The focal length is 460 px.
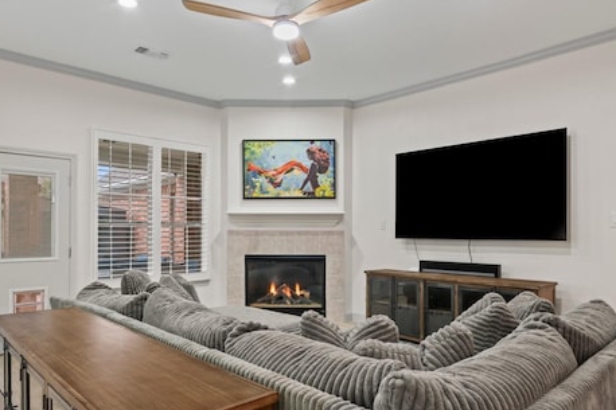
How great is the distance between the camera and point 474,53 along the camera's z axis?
448cm

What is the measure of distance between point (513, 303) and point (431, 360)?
1.00 metres

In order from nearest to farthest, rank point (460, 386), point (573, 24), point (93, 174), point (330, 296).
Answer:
point (460, 386), point (573, 24), point (93, 174), point (330, 296)

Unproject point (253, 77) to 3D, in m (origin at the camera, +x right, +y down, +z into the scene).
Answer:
(-0.61, -1.40, 5.07)

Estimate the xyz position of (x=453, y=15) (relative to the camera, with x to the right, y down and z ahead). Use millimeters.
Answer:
(1140, -1483, 3720)

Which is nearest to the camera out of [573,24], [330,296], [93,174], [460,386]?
[460,386]

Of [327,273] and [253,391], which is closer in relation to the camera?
[253,391]

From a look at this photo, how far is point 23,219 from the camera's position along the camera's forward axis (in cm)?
432

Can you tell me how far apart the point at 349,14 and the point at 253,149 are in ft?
8.31

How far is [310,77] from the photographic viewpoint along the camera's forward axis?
5.08 meters

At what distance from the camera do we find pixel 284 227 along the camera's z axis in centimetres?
584

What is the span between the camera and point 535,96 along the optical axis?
180 inches

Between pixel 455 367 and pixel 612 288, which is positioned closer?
pixel 455 367

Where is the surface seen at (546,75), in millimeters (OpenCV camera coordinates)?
(2266, -1220, 4520)

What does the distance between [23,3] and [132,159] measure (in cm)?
205

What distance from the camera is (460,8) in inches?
142

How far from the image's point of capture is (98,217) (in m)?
4.89

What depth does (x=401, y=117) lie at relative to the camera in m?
5.63

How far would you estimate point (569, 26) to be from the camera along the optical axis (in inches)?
155

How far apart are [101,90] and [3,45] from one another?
39.9 inches

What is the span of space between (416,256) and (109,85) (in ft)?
13.0

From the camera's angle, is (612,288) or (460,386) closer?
(460,386)

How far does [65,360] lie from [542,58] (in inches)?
186
